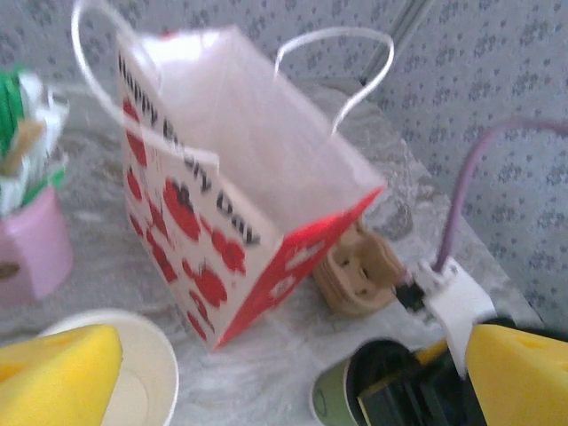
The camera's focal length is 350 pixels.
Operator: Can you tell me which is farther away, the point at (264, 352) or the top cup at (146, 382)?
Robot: The point at (264, 352)
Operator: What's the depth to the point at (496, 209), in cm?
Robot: Approx. 74.7 cm
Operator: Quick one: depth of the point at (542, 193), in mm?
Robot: Approx. 668 mm
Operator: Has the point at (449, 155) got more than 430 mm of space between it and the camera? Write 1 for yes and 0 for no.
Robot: 1
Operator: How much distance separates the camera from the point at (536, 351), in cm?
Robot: Approx. 7.2 cm
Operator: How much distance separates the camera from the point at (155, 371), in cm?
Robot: Approx. 24.1 cm
